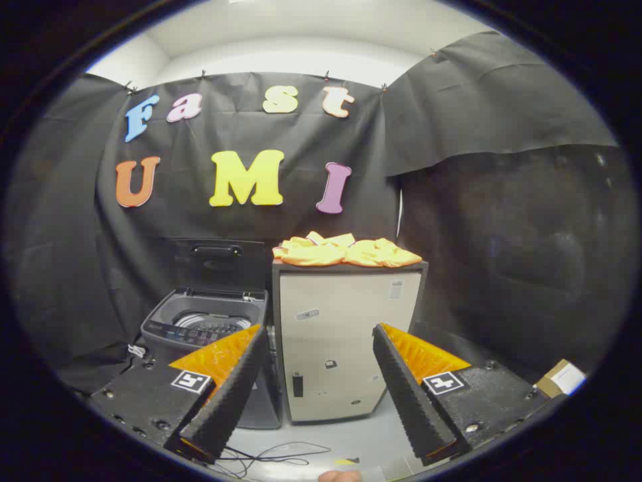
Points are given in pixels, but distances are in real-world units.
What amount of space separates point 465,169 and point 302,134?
2.636 ft

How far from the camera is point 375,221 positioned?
3.552 ft

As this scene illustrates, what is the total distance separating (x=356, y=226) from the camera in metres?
1.102

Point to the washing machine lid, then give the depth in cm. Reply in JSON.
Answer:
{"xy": [217, 262], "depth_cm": 70.5}

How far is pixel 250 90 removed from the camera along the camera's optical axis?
0.876 metres

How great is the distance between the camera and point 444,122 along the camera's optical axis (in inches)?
24.13

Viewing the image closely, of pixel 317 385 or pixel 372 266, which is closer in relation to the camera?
pixel 372 266

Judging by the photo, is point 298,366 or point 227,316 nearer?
point 298,366

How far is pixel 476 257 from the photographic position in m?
0.618

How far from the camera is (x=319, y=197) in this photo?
1.060m

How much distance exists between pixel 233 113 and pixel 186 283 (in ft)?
3.228

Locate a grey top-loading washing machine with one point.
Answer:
(205, 328)

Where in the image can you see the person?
(340,476)

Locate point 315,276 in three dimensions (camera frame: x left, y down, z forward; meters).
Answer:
(0.011, 0.091, 0.475)

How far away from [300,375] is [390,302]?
37.8cm

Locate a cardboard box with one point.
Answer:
(562,379)

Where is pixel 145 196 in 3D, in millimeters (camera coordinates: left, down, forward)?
(951, -280, 844)

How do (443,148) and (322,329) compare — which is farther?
(443,148)

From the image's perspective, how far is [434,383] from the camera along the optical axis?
0.202ft

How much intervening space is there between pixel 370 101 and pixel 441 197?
0.852m

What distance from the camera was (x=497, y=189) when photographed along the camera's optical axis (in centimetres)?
50.5
